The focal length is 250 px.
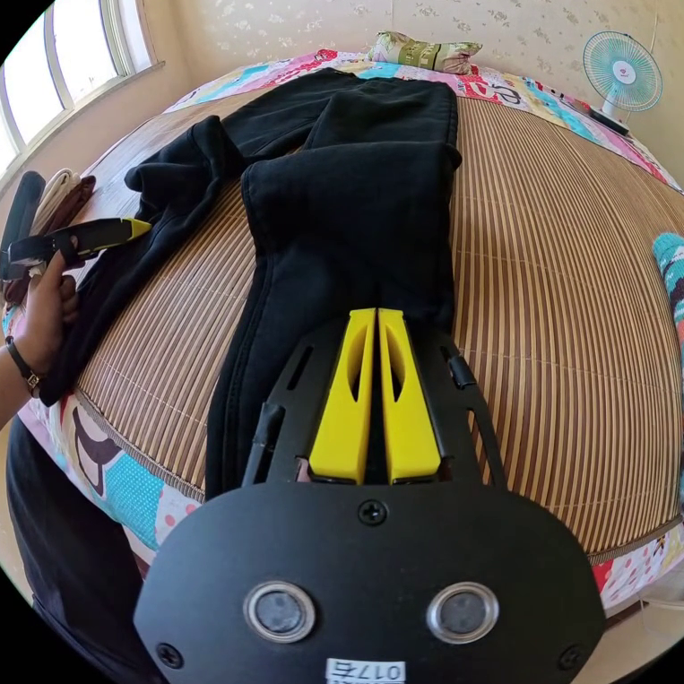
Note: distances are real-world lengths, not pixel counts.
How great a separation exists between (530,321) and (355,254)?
0.566 ft

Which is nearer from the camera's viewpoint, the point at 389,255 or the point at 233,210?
the point at 389,255

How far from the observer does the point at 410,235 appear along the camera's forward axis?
19.3cm

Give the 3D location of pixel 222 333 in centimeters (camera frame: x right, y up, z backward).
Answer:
(-10.8, 0.6, -21.6)

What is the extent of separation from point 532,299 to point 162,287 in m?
0.397

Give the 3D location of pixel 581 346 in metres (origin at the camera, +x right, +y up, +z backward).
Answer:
(0.224, -0.010, -0.169)

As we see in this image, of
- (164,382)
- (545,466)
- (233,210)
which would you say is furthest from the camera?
(233,210)

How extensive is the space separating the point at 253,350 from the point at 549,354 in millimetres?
248

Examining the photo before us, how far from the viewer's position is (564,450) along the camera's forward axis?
140 millimetres

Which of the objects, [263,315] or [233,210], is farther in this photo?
[233,210]

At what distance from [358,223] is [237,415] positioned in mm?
179

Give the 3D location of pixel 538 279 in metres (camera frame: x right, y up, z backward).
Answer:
(0.200, 0.061, -0.202)

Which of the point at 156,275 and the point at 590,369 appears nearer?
the point at 590,369

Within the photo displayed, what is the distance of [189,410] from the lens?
0.628ft

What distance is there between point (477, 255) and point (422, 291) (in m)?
0.096

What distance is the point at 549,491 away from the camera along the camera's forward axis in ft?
0.428

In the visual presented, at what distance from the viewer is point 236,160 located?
31.3 cm

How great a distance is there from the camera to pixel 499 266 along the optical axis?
21.3 cm

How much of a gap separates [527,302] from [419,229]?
0.125 meters

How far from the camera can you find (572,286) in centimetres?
19.4

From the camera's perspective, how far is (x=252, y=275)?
0.237m

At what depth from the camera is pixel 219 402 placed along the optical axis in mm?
169

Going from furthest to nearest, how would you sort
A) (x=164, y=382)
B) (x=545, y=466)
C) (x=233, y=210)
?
1. (x=233, y=210)
2. (x=164, y=382)
3. (x=545, y=466)
